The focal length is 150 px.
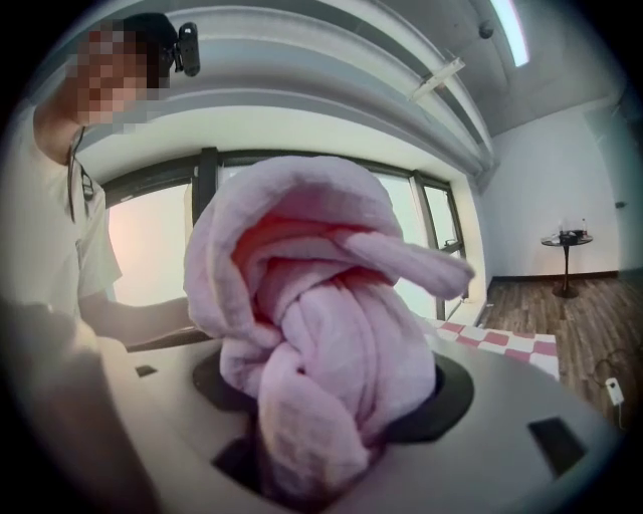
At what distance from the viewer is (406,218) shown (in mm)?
1251

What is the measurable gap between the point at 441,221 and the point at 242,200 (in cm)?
210.3

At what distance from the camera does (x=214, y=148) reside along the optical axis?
1.833 ft

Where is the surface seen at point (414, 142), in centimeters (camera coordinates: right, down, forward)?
(67.0, -84.9, 88.3)

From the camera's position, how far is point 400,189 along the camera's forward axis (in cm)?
126.1

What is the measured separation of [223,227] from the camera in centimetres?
7.0

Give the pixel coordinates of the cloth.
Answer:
(323, 330)

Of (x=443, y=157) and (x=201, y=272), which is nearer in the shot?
(x=201, y=272)

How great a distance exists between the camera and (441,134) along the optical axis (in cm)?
98.3

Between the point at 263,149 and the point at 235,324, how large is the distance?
0.94 metres

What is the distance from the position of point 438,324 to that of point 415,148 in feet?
3.82

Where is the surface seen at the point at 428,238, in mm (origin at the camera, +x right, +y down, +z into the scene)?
(994, -161, 1290)

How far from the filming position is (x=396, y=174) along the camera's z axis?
3.936 feet

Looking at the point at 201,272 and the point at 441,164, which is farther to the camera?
the point at 441,164

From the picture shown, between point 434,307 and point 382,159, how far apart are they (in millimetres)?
1537

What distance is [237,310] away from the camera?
0.07 m

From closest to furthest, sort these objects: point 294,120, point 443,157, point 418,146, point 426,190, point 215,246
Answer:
point 215,246 → point 294,120 → point 418,146 → point 443,157 → point 426,190

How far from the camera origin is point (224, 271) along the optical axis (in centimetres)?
7.2
